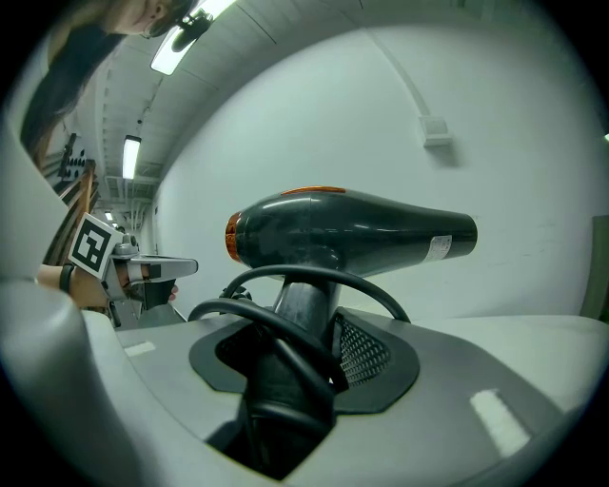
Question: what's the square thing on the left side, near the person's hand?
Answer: It's a black and white fiducial marker tag.

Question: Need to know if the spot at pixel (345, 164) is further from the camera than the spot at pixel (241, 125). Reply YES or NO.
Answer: NO

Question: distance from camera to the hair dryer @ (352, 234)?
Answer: Approximately 100 millimeters

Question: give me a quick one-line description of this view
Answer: A fisheye view of a black hair dryer with orange trim and its cord wrapped around the handle, on a light surface in a white-walled room, with a person holding a tagged device at the left.

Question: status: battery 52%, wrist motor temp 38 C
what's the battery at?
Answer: 52%

